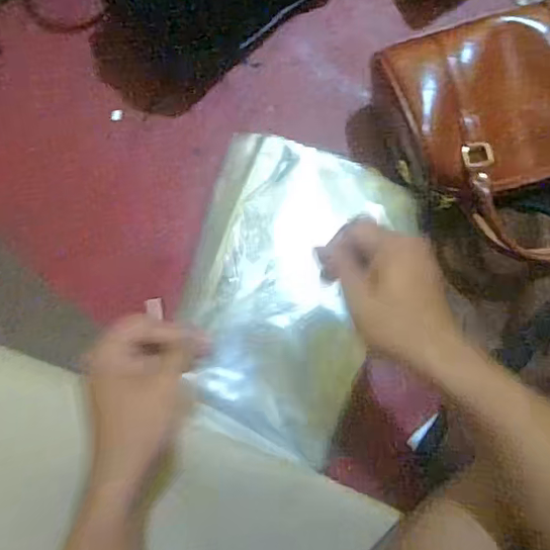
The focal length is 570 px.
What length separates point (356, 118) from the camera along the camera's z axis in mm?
596

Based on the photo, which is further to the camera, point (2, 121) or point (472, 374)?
point (2, 121)

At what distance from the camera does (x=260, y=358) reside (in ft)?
1.894

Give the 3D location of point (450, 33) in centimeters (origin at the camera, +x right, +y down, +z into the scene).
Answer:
(15.6, -21.5, 49.6)

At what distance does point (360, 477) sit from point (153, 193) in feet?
1.242

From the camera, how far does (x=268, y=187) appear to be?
1.841ft

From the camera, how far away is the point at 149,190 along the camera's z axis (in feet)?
2.128

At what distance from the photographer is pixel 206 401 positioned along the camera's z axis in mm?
566

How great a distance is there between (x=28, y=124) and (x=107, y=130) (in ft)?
0.300

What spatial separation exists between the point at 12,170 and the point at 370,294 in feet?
1.577

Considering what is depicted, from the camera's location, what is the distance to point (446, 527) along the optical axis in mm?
548

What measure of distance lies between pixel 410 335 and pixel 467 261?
8.91 inches

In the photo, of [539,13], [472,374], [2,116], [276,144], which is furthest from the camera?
[2,116]

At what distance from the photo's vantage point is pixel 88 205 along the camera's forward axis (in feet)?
2.180

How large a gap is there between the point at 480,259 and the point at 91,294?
43.5cm

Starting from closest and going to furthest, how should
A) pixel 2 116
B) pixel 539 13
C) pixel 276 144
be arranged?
1. pixel 539 13
2. pixel 276 144
3. pixel 2 116

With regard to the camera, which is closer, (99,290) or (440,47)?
(440,47)

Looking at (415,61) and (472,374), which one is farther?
(415,61)

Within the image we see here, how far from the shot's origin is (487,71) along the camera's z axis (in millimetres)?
492

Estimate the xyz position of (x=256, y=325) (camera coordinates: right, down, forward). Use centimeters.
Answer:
(-1.8, 5.0, 57.1)

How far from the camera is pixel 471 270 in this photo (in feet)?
1.846

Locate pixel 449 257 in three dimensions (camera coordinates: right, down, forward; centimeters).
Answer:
(17.6, -1.8, 56.8)

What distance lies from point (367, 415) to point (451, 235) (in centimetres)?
20.2
